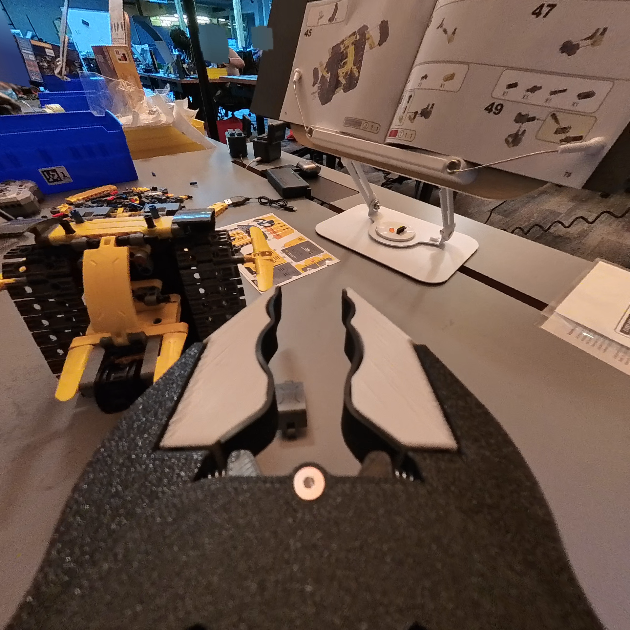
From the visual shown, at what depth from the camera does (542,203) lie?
8.039ft

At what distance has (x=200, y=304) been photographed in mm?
206

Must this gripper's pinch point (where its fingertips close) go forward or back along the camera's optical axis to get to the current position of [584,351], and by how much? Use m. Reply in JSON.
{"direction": "forward", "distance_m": 0.115}

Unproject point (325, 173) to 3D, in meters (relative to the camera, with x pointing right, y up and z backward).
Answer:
(0.027, 0.352, -0.657)

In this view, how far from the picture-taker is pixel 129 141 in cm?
71.9

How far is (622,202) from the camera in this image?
249.6 centimetres

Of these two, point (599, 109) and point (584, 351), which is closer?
point (599, 109)

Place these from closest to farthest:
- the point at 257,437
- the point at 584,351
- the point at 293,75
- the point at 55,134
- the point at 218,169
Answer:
1. the point at 257,437
2. the point at 584,351
3. the point at 293,75
4. the point at 55,134
5. the point at 218,169

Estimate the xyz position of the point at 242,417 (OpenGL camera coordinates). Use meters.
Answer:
(-0.019, -0.027, -0.068)

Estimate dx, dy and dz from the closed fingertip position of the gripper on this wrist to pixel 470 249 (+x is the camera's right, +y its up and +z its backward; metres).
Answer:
(0.235, 0.085, -0.248)

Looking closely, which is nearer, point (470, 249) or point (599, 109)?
point (599, 109)

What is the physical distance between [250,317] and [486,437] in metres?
0.09

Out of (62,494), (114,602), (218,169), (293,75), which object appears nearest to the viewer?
(114,602)

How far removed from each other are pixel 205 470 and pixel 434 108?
310mm

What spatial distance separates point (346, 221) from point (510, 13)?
286 mm

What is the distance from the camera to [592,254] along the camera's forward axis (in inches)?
71.45

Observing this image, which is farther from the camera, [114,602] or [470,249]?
[470,249]

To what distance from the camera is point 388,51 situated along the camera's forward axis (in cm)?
26.3

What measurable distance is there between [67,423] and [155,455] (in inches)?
8.68

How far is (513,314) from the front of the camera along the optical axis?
0.31m

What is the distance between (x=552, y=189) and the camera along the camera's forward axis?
271.6 centimetres

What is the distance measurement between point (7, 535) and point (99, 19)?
306.89 inches

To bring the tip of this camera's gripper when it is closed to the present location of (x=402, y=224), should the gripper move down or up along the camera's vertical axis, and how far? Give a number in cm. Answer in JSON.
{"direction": "up", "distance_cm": 13.4}

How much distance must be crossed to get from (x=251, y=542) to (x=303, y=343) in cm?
22.5

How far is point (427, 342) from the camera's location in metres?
0.27

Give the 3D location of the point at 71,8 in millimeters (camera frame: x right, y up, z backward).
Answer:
(-4088, 5140, -4435)

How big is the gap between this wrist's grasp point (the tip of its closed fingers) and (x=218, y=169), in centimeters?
66.8
